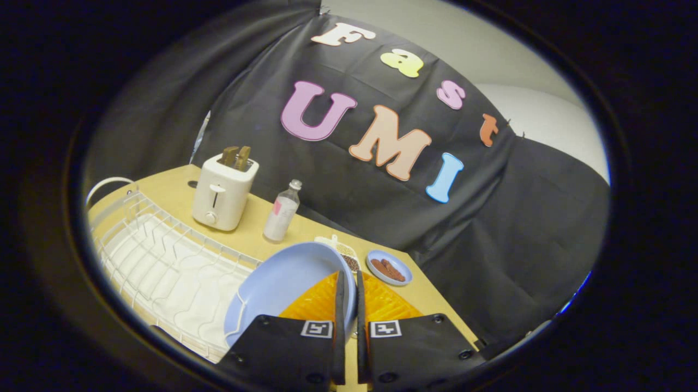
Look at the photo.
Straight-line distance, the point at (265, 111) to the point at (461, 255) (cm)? 145.5 cm
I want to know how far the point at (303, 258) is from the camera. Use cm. 21.2 cm
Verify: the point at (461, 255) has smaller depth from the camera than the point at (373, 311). no
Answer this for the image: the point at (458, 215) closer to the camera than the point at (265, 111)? no
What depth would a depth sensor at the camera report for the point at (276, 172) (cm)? 78.0 cm
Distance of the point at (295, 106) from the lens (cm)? 68.7 cm
